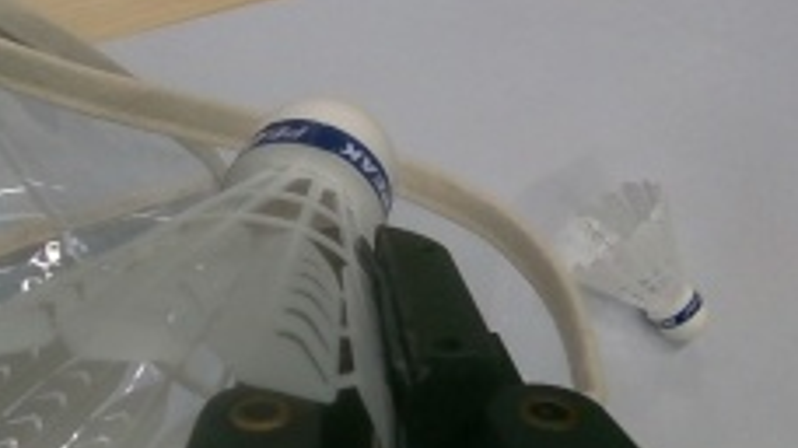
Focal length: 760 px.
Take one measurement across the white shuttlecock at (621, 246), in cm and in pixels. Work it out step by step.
Real size ≈ 7.1 cm
Opposite edges: (602, 196), (651, 323)
Size in pixels = √((651 − 602)² + (323 − 196)²) = 136 px
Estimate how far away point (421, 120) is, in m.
0.404
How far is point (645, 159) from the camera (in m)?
0.430
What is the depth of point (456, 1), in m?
0.440
